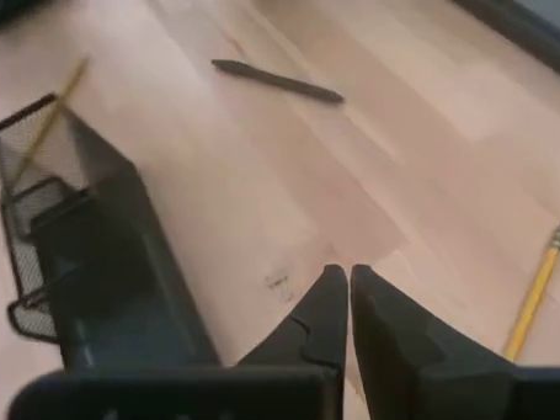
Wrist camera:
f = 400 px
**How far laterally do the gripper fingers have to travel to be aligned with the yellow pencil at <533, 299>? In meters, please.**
My estimate is 0.131 m to the right.

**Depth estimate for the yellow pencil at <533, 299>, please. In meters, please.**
It's 0.255 m away.

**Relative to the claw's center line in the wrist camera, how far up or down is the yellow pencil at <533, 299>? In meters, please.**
Nudge it 0.082 m down.

